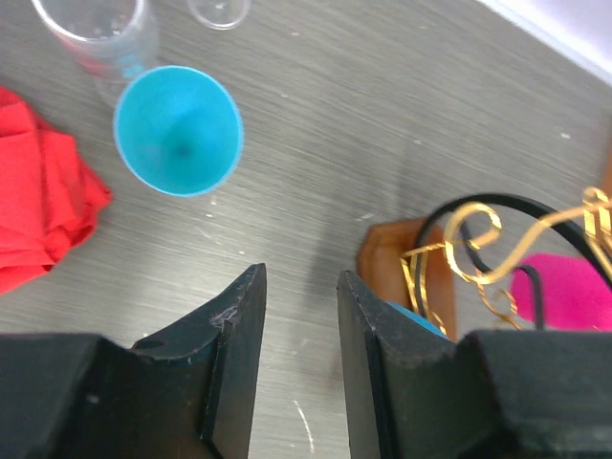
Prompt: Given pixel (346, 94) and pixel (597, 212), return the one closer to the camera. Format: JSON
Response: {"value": "pixel (597, 212)"}

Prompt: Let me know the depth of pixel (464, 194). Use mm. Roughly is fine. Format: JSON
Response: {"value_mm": 517}

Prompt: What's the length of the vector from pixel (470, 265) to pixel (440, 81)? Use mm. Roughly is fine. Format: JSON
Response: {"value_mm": 256}

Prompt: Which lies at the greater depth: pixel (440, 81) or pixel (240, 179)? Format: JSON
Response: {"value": "pixel (440, 81)"}

